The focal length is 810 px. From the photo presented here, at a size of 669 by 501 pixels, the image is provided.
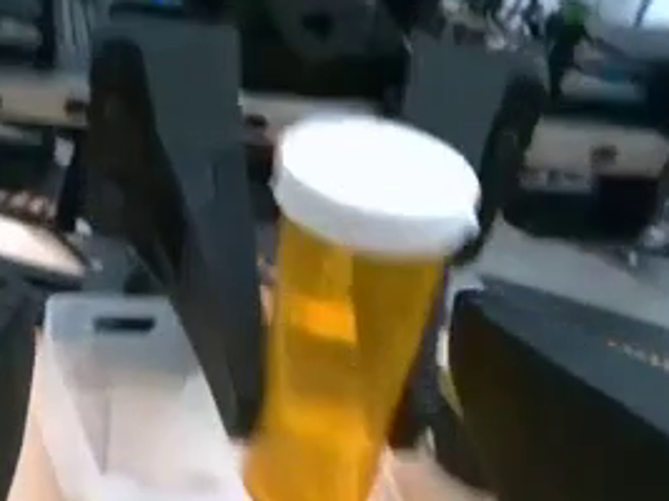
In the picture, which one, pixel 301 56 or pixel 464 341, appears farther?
pixel 301 56

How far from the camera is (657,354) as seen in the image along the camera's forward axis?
3.603 metres

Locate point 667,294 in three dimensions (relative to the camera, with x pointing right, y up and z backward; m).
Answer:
(1.595, -0.199, -4.392)

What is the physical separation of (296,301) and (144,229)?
66mm

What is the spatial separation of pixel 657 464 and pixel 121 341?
0.547m

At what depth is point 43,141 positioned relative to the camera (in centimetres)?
18.7

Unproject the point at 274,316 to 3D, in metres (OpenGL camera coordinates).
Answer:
(-0.009, -0.010, -0.121)

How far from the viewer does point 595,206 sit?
220mm

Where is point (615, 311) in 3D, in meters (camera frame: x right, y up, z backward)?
(1.193, -0.256, -3.881)

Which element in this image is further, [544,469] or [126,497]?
[126,497]

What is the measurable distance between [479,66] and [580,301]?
3794 mm

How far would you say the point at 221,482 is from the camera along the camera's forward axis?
1.772 feet

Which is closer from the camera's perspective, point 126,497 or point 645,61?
point 645,61

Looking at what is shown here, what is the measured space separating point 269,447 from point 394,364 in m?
0.026

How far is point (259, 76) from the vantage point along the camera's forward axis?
0.593 ft

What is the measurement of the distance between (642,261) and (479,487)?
4303 mm

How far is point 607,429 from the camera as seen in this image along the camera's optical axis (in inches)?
3.25

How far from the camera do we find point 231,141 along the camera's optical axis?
6.02 inches

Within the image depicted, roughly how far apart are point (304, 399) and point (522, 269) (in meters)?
3.912

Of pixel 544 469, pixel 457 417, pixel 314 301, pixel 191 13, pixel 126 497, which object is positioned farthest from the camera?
pixel 457 417

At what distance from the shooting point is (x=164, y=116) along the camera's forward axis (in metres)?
0.150

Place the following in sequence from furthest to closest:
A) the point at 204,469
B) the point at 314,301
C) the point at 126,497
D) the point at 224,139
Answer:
1. the point at 204,469
2. the point at 126,497
3. the point at 224,139
4. the point at 314,301

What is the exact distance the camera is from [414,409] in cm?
13.1
